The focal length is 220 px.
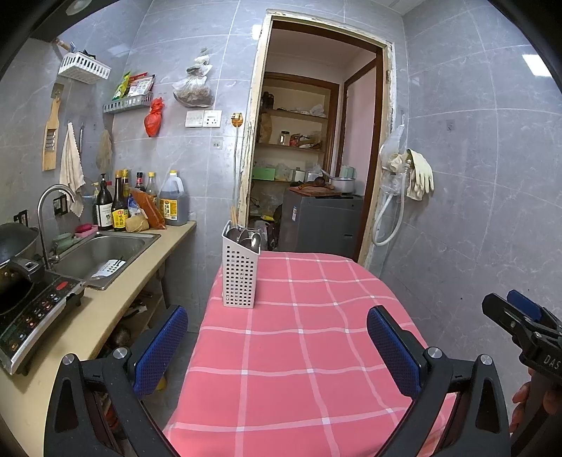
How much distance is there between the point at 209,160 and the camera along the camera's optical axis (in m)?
0.92

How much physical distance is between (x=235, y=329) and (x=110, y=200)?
82.6cm

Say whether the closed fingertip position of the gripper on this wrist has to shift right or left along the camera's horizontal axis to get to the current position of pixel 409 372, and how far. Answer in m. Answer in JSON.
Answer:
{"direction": "right", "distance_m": 0.050}

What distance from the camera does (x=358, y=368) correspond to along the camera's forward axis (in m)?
0.31

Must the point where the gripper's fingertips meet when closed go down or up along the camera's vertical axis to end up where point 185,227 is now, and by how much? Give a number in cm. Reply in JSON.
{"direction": "up", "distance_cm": 11.0}

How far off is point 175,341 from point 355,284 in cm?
58.1

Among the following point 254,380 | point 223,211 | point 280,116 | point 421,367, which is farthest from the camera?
point 280,116

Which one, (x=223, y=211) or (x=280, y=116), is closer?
(x=223, y=211)

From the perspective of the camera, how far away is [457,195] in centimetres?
62.8

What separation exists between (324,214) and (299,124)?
1.31m

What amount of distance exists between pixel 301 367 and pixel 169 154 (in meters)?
1.02

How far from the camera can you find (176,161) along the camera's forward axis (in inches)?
35.32

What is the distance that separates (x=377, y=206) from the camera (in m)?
1.08

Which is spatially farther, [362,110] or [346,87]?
[346,87]

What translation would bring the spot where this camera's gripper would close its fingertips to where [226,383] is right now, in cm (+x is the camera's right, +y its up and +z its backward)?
(-7.5, -16.8, -13.4)

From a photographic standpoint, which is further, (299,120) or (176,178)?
(299,120)

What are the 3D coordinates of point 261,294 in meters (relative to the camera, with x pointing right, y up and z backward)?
(-0.041, -0.122, -0.529)

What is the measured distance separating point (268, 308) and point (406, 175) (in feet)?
2.88

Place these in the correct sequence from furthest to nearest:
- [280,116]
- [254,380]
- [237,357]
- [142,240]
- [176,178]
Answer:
[280,116]
[176,178]
[142,240]
[237,357]
[254,380]

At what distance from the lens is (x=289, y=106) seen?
2011 mm

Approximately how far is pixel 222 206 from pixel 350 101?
5.530ft

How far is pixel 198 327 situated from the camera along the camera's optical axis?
4.080ft

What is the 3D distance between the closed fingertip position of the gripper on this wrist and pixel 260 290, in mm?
423

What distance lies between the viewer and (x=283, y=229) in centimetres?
182.0

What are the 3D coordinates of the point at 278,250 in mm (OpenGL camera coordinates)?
(8, -49, -2009)

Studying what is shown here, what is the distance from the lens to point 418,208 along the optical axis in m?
0.89

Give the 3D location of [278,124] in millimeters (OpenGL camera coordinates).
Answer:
(9, 1305, -2107)
